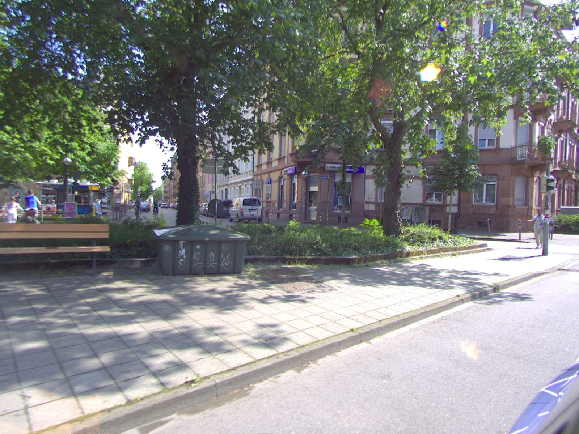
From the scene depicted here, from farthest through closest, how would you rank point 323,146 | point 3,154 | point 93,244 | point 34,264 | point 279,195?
point 279,195 → point 323,146 → point 3,154 → point 93,244 → point 34,264

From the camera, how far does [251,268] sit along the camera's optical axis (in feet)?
24.4

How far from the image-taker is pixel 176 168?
425 inches

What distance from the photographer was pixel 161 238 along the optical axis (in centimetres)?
605

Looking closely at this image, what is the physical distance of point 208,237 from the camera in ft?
21.2

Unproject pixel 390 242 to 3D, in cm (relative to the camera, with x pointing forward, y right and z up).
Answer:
(1026, 280, -68)

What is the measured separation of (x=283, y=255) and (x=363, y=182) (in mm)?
19688

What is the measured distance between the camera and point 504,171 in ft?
82.7

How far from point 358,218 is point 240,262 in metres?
20.0

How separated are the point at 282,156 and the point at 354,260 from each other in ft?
81.3

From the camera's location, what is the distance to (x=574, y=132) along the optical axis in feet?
106

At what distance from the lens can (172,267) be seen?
633cm

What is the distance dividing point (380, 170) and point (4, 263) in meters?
10.4

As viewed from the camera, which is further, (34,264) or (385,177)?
(385,177)

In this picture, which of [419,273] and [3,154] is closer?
[419,273]

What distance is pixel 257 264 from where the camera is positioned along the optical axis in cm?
787

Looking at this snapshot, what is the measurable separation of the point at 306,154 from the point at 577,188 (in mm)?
27803

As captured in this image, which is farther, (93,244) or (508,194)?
(508,194)

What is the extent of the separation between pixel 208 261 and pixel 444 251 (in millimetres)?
8065

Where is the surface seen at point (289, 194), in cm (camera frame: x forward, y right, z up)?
(2985, -5, 184)

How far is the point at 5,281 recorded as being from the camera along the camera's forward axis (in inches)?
210

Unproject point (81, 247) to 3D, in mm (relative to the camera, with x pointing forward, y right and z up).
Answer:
(6732, -4046, -565)

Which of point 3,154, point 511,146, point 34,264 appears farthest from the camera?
point 511,146
